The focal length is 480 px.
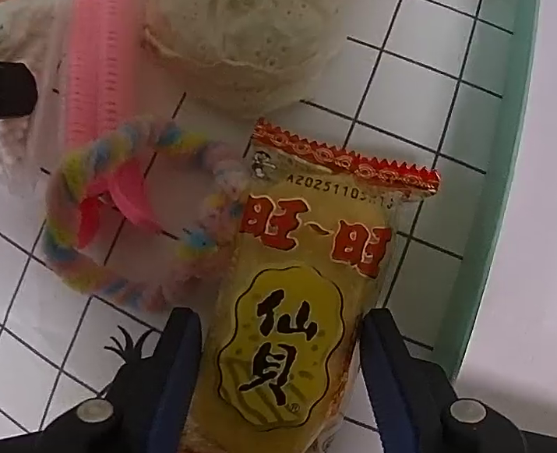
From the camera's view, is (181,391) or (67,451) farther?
(181,391)

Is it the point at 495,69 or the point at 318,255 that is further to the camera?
the point at 495,69

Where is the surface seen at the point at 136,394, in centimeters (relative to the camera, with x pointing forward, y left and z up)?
(8.7, 2.7, -3.3)

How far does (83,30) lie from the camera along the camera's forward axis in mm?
145

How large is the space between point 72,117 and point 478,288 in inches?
5.04

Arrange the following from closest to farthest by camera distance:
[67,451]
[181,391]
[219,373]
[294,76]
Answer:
[67,451], [181,391], [219,373], [294,76]

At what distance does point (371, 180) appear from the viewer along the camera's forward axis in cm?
12.8

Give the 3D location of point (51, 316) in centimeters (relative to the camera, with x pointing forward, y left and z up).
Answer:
(15.2, 7.9, -3.2)

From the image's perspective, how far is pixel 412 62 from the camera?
0.514ft

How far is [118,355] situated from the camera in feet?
0.483

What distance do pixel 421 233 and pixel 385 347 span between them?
5.4cm

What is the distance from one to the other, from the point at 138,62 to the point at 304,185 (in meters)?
0.075

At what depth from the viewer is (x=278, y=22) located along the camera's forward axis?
0.133 metres

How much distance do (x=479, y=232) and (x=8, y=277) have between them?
16.0 cm

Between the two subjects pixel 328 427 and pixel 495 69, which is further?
pixel 495 69

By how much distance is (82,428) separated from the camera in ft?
0.242

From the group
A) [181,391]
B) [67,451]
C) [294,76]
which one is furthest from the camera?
[294,76]

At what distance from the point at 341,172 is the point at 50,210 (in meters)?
0.087

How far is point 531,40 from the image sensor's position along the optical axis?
122 mm

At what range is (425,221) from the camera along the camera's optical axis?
146 mm

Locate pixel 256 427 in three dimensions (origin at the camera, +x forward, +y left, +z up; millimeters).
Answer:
(114, 5, -51)

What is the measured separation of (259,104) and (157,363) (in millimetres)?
87

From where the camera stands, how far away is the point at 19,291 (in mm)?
154
